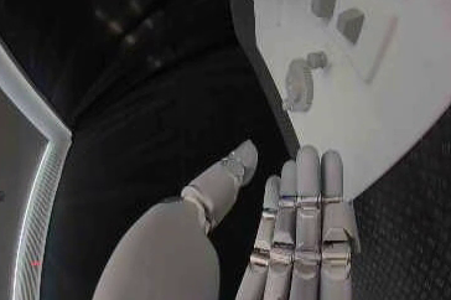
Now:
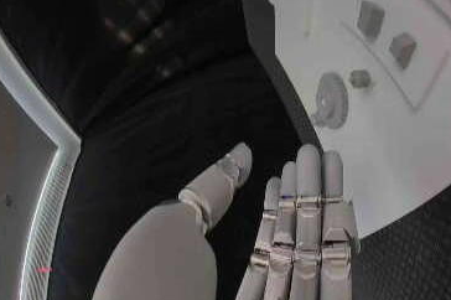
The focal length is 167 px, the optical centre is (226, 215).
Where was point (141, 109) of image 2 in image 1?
[132, 100]
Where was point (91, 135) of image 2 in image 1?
[81, 127]
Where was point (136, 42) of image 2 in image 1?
[127, 33]
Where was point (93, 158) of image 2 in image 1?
[84, 150]
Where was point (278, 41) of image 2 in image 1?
[257, 32]
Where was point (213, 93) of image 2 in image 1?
[202, 84]
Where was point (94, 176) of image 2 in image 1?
[85, 168]
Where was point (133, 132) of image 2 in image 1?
[123, 123]
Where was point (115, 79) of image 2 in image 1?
[106, 71]
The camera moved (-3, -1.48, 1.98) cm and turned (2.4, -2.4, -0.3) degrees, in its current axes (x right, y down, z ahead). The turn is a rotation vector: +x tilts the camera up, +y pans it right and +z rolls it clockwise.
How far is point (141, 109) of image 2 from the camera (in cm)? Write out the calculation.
Same point in image 1: (132, 100)
Lens distortion: too large to triangulate
Depth by eye ~ 128.0 cm
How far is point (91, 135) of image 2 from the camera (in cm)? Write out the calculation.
Same point in image 1: (81, 127)
Lens distortion: too large to triangulate
Depth by eye ~ 145.4 cm
